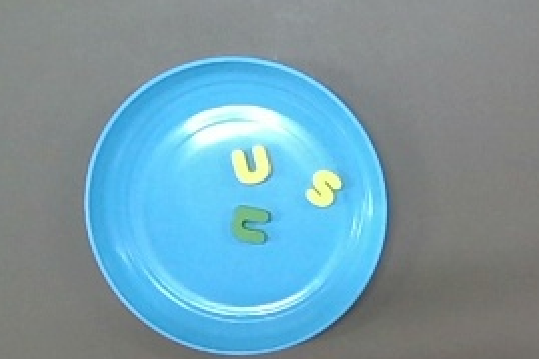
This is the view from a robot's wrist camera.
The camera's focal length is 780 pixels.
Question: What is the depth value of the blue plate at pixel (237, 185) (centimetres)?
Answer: ~52.6 cm

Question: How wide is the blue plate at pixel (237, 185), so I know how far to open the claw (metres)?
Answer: ~0.197 m

